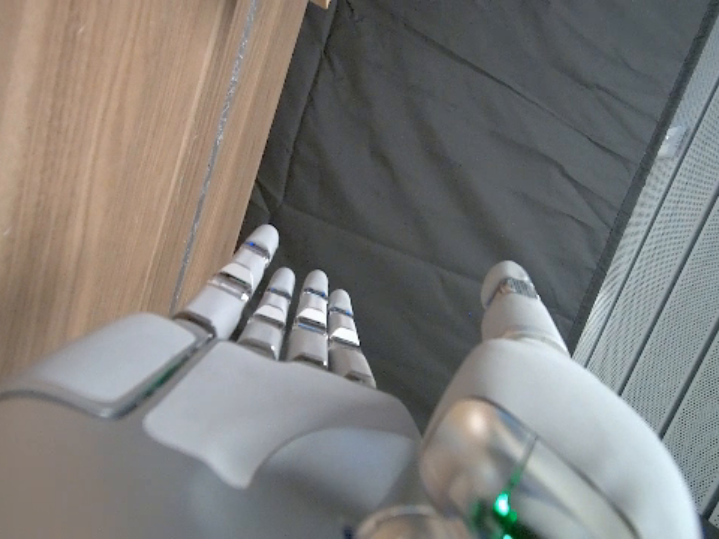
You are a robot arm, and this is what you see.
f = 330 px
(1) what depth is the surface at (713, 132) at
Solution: 148.5 centimetres
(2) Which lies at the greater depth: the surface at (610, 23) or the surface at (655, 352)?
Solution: the surface at (655, 352)
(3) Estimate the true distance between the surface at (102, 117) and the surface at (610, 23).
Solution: 97.9 centimetres
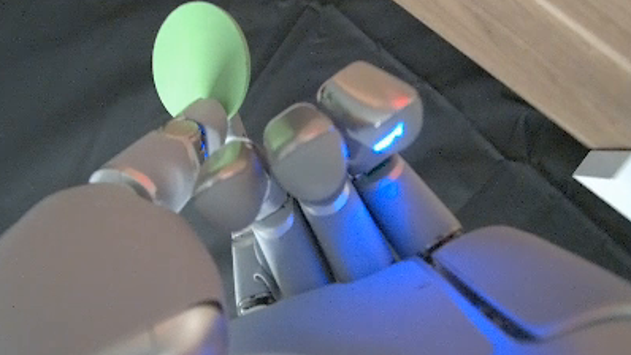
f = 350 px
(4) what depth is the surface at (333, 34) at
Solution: 59.0 centimetres
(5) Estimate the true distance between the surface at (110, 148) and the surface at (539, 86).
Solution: 66.2 centimetres
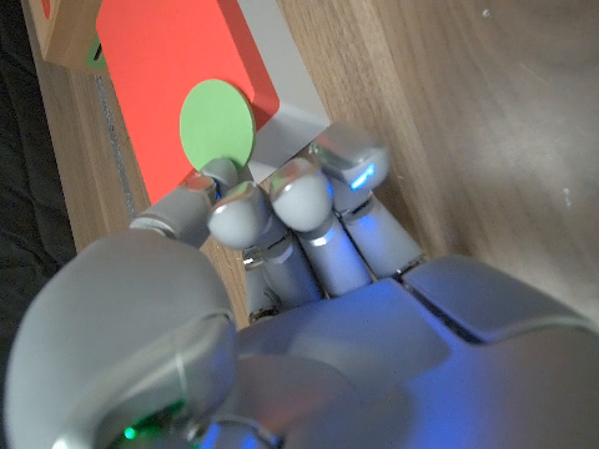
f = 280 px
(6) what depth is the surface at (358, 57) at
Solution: 18.4 centimetres
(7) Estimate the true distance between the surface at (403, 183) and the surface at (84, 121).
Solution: 51.2 centimetres
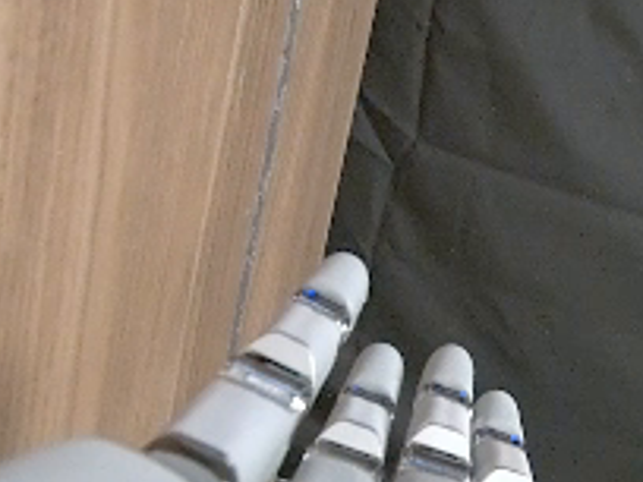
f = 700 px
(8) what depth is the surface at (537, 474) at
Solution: 71.6 centimetres
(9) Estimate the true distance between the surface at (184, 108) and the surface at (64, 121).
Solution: 8.8 centimetres
